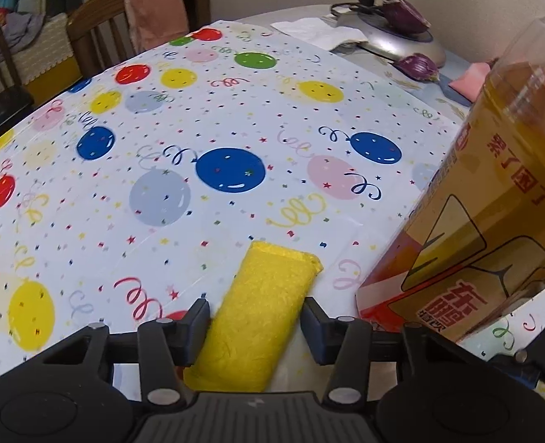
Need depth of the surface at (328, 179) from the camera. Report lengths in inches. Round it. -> About 9 in from the camera.
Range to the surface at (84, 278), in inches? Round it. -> 7 in from the camera.
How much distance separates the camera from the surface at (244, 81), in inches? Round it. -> The surface at (244, 81) sits about 11 in away.
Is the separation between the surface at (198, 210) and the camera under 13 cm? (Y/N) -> N
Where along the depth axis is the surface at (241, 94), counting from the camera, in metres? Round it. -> The depth is 0.28 m.
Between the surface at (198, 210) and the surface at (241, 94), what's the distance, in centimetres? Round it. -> roughly 14 cm
